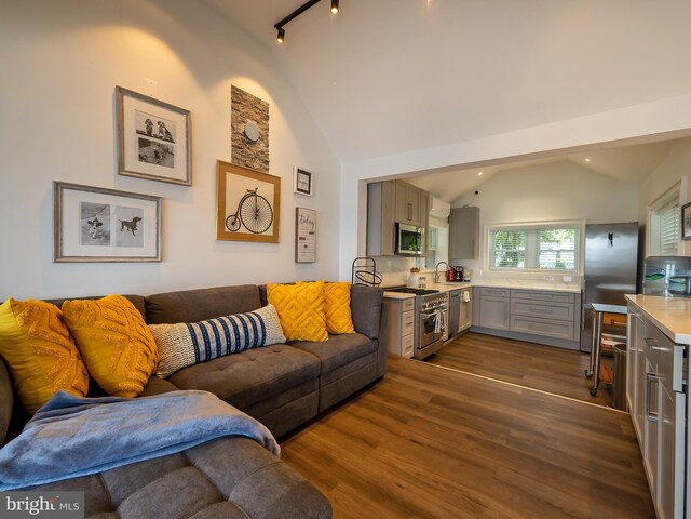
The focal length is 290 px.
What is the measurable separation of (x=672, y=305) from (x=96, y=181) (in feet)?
11.7

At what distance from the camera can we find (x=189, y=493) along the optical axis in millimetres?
762

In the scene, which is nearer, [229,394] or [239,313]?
[229,394]

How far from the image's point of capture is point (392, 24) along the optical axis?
224 cm

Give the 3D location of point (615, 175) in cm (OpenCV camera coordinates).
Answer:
(401, -124, 423)

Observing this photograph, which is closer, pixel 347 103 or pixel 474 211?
pixel 347 103

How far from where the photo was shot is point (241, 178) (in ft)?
8.48

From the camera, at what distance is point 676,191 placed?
2840 mm

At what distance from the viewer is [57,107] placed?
1.70m

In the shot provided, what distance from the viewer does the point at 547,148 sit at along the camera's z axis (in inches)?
94.3

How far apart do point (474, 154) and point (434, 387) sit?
7.22 ft

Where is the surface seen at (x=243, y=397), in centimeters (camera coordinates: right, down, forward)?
(-55, 75, 155)

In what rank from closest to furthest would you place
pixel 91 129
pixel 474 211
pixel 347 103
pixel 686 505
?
pixel 686 505, pixel 91 129, pixel 347 103, pixel 474 211

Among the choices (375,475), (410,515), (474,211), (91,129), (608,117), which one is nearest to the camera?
(410,515)

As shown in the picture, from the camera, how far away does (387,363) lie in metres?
2.93

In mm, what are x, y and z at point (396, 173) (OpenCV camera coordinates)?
(588, -985, 3277)

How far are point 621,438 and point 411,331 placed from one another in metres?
1.88

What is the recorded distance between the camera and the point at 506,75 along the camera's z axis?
7.36 ft

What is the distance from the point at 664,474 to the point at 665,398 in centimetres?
30

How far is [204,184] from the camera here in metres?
2.36

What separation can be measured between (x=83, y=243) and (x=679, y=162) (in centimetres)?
510

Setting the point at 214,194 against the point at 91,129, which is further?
the point at 214,194

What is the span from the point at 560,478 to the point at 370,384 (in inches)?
55.2
